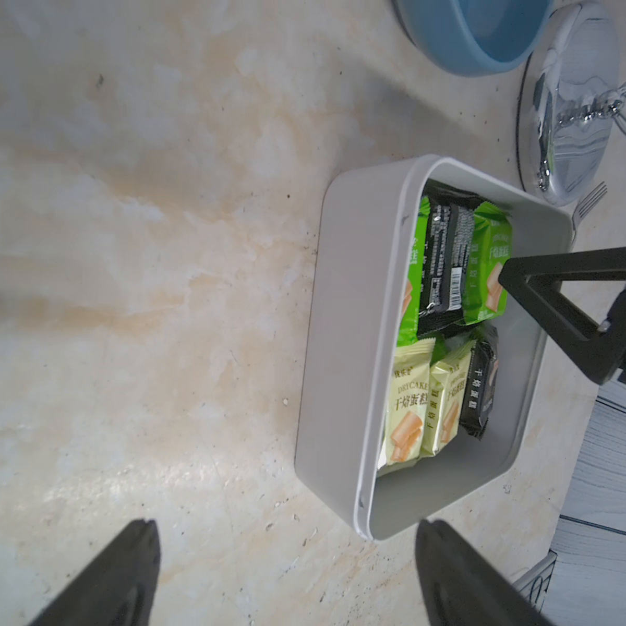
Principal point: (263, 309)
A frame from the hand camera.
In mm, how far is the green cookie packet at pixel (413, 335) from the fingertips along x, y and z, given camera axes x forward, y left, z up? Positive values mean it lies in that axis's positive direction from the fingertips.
107, -81, 45
